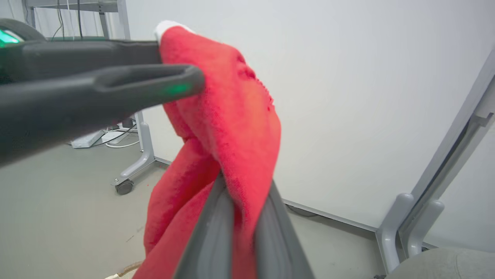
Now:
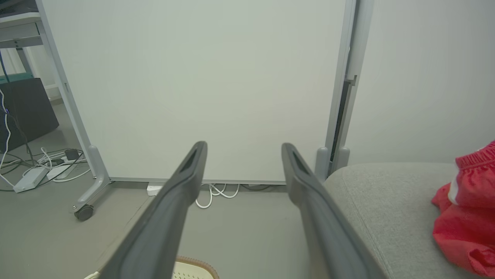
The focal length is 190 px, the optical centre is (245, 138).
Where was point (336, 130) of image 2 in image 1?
[433, 178]
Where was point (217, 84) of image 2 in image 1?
[292, 86]
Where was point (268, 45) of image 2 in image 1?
[376, 48]
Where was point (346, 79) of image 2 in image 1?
[474, 115]
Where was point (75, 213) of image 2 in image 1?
[115, 186]
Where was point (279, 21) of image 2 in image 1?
[402, 19]
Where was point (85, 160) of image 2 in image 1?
[137, 131]
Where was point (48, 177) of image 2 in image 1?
[102, 140]
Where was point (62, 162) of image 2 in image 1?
[117, 127]
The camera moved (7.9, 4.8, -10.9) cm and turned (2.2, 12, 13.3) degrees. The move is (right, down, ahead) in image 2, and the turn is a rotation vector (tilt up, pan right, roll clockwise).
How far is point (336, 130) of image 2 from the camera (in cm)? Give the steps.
Same point in image 1: (433, 178)
Lens distortion: too large to triangulate
Depth by eye ≈ 69.6 cm
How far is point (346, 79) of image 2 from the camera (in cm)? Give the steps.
Same point in image 1: (474, 115)
Lens distortion: too large to triangulate
Depth by eye ≈ 61.1 cm
